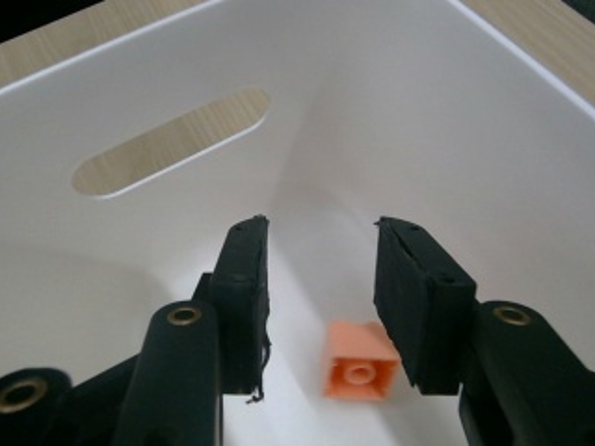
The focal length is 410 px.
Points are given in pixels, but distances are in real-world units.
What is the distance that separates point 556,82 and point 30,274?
0.622 ft

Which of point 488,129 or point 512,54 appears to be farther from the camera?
point 488,129

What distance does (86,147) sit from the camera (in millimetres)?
137

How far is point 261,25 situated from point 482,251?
119 millimetres

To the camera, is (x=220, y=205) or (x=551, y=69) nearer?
(x=220, y=205)

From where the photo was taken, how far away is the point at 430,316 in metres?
0.071

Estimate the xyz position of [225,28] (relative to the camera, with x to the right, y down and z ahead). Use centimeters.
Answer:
(-2.3, -6.3, 12.9)

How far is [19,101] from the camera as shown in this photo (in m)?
0.113

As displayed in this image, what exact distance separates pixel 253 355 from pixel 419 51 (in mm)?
113

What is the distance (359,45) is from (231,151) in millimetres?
70

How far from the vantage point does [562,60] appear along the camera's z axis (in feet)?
0.983

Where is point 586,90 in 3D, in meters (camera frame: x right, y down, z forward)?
(0.204, -0.094, 0.288)

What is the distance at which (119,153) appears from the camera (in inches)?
11.09

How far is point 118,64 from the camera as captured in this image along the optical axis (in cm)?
12.0

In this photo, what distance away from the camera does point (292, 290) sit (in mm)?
231

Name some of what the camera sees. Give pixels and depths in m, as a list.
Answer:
- orange brick (356, 363): 0.173 m

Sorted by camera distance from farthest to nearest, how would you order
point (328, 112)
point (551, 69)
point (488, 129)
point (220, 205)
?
point (551, 69), point (220, 205), point (328, 112), point (488, 129)

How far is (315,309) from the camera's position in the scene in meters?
0.226
